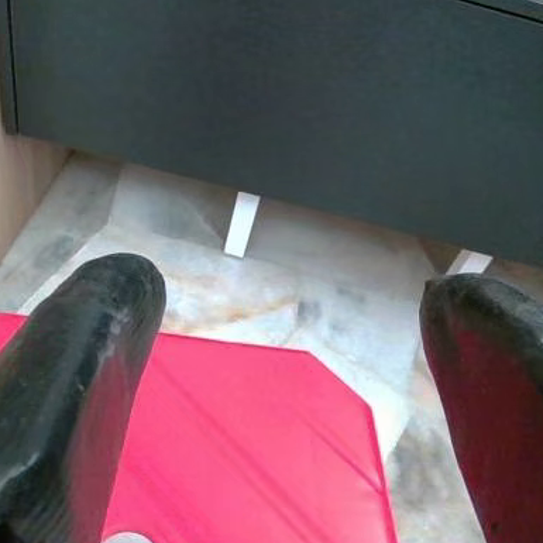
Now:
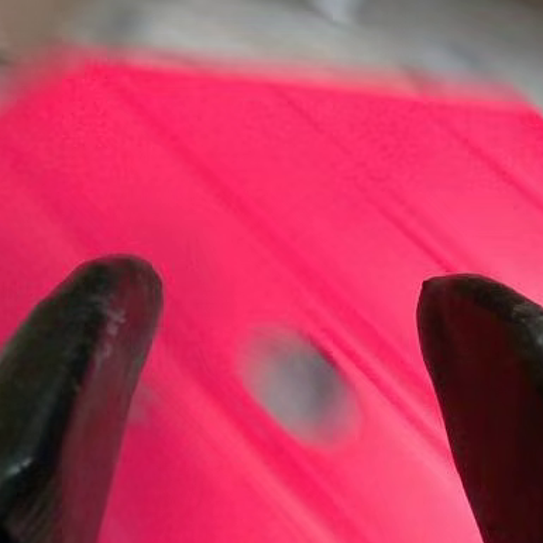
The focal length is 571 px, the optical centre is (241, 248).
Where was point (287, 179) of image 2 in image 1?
[148, 417]
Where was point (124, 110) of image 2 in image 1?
hidden
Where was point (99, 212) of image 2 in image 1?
hidden
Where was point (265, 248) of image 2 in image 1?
[126, 467]
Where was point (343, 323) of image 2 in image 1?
[174, 523]
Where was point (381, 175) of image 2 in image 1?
[214, 415]
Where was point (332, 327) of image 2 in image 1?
[166, 526]
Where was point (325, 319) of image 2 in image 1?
[162, 520]
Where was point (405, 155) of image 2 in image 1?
[232, 402]
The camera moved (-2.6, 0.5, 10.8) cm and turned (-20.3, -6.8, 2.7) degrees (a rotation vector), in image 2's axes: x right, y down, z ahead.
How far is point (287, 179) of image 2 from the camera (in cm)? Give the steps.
Match in image 1: (148, 417)
Lens distortion: small
Without the rotation = (148, 417) rotated by (20.3, 6.8, -2.7) degrees = (222, 211)
Parallax in x = 222 - 287 = -65 px
Pixels from centre = 222 - 241 = -19 px
Depth = (focal length * move right - pixels from centre * move ahead) / parallax = (571 * (-2.6) - (-19) * 10.8) / (-65) = (-1484.6 - (-205.2)) / (-65) = -1279.4 / (-65) = 19.7 cm
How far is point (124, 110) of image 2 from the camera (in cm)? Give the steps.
Match in image 1: hidden, so can't triangulate
Depth ~ 20.9 cm
